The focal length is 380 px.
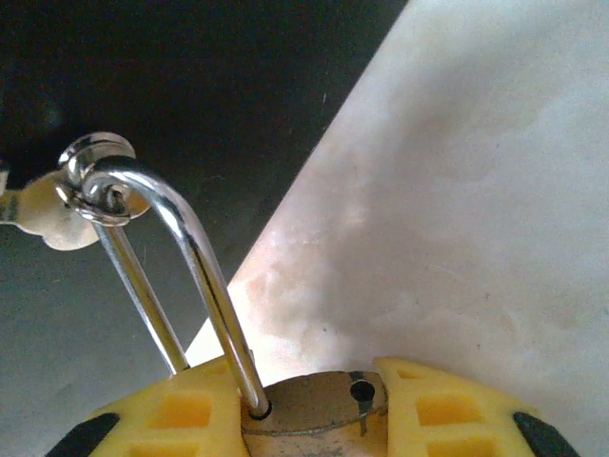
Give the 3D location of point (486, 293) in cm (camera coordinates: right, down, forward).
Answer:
(4.0, 1.3, 8.1)

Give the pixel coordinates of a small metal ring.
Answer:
(90, 176)

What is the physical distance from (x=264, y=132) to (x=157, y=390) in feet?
0.207

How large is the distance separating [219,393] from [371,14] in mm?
91

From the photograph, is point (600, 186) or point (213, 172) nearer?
point (600, 186)

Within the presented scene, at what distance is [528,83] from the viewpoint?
7.5cm

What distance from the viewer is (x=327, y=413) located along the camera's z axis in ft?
0.238

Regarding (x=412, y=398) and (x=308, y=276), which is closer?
(x=412, y=398)

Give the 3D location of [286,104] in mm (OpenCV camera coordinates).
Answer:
(-4, -32, 94)

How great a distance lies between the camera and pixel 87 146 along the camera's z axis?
0.221ft

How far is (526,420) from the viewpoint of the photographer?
0.203 feet

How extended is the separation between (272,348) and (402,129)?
7.5 cm

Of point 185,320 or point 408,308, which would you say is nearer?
point 408,308

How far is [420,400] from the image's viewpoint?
7.1 centimetres

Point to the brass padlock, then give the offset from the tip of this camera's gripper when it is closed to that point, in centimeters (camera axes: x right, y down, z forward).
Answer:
[306,400], offset (0.0, -0.1, -1.7)

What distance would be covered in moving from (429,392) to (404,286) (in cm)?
2.7

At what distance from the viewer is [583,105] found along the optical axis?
7.0 cm

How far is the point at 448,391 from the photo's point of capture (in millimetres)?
71

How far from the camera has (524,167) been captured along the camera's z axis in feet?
0.249
